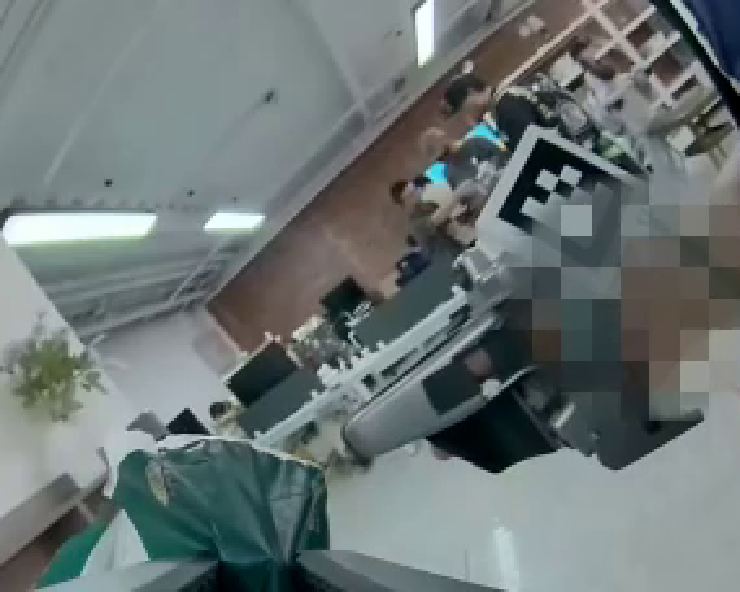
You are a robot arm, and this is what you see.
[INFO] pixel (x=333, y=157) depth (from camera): 4.699 m
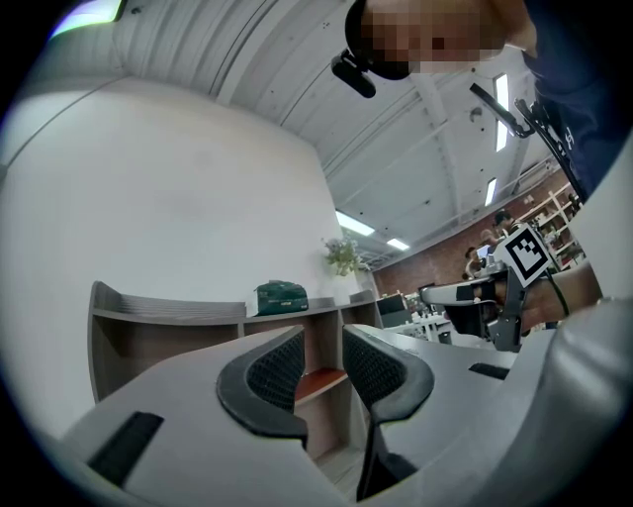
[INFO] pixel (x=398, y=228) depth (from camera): 3.339 m
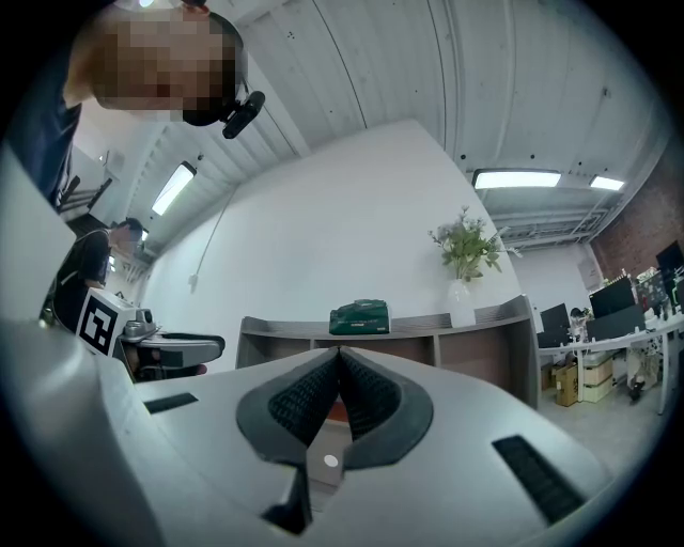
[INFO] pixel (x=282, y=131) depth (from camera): 1.248 m
